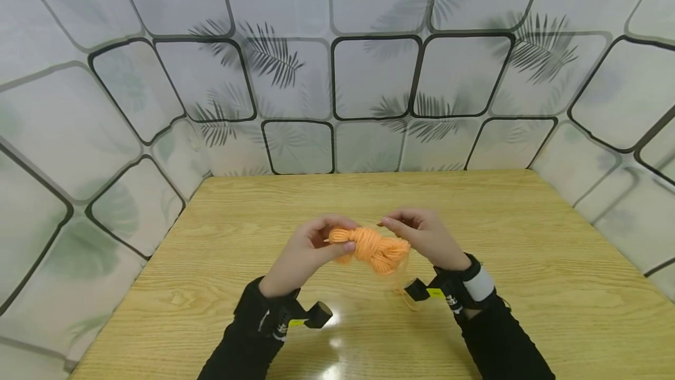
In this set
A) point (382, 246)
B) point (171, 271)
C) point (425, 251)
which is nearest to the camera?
point (382, 246)

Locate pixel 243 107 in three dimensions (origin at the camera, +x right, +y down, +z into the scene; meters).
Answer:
(-0.229, -0.225, 0.623)

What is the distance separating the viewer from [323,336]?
0.417m

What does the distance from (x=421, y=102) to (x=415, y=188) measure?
0.826 ft

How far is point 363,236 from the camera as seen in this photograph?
0.954 feet

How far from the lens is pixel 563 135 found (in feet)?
2.107

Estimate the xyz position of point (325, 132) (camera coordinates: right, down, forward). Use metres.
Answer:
(-0.031, -0.168, 0.670)

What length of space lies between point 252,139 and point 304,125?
14.9 cm

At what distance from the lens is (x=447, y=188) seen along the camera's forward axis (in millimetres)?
702

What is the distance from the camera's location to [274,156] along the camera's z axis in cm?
73.0

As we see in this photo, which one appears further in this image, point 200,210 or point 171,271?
point 200,210

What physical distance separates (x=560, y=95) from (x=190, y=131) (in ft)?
3.079

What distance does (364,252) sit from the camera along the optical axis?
291 millimetres

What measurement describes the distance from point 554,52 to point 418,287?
0.622 metres

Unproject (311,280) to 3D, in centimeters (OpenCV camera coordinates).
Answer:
(-4.9, 20.0, 49.8)

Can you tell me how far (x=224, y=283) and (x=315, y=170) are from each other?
0.411 m

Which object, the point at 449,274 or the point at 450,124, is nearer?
the point at 449,274

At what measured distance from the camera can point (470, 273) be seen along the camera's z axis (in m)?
0.312

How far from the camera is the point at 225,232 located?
60.0 cm

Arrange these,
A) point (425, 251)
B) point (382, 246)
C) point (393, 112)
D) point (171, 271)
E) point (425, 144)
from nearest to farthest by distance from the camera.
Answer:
point (382, 246)
point (425, 251)
point (171, 271)
point (393, 112)
point (425, 144)

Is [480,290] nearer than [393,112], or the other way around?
[480,290]

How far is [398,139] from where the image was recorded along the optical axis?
0.689 metres

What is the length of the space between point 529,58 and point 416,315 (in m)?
0.637
